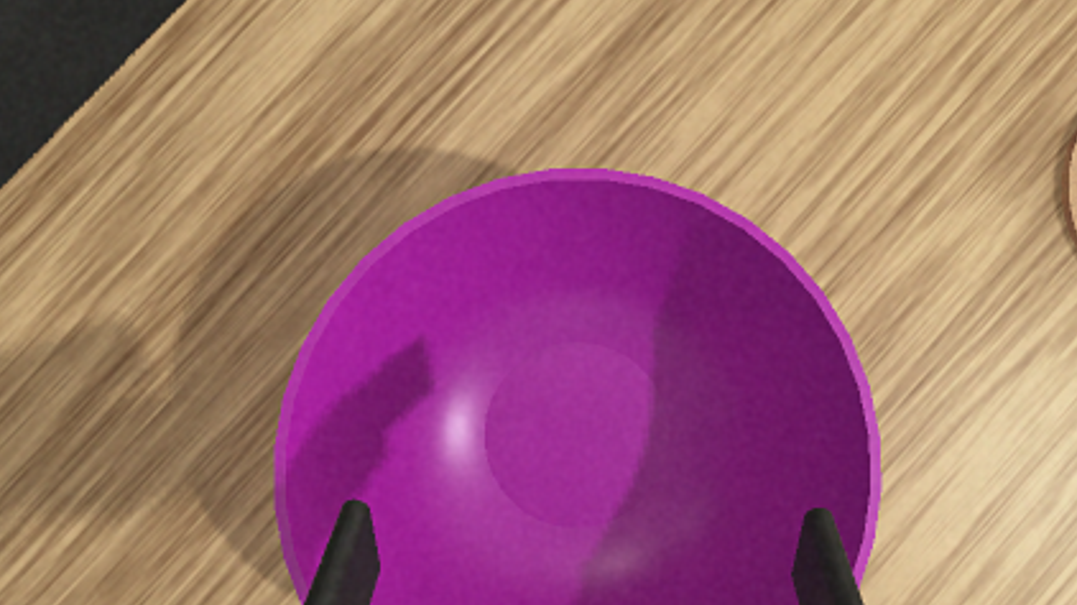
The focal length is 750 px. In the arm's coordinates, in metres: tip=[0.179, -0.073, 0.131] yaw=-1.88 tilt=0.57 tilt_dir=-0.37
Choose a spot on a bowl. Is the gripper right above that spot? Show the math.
Bowl: at (578, 465)
Spot straight below the gripper: (575, 441)
Offset right in the picture ≈ 0.002 m
Offset up in the picture ≈ -0.009 m
Picture right, in the arm's axes = (cos(yaw), sin(yaw)) = (cos(-1.88), sin(-1.88)) = (-0.304, -0.953)
Picture up, in the arm's axes = (-sin(yaw), cos(yaw)) = (0.953, -0.304)
Move = offset right × picture right + offset up × picture up = 0.002 × (-0.304, -0.953) + (-0.009) × (0.953, -0.304) = (-0.009, 0.001) m
Goal = tip + move = (0.179, -0.073) + (-0.009, 0.001) = (0.170, -0.072) m
Distance to move = √((-0.009)² + 0.001²) = 0.009 m
Lined up (within 0.02 m)? 0.009 < 0.02, so yes
